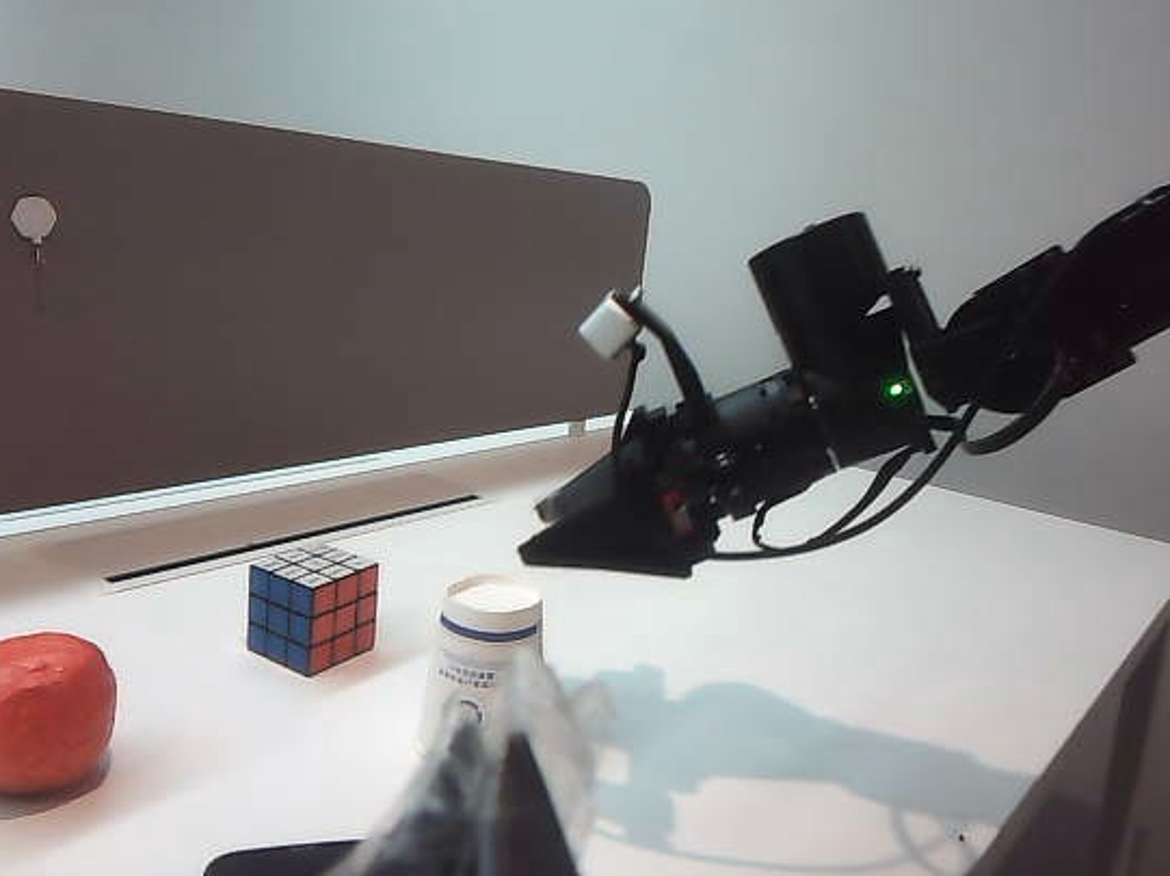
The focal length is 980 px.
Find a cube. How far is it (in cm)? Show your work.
Pixel: (312, 595)
Endpoints: (247, 609), (375, 609)
Size in pixels = 375 - 247 = 128 px
Physical size: about 7.8 cm
Distance = focal length * physical size / size in pixels = 980 * 7.8 / 128 = 59.7 cm
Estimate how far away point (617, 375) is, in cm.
134.0
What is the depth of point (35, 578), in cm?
70.3
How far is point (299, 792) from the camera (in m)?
0.487
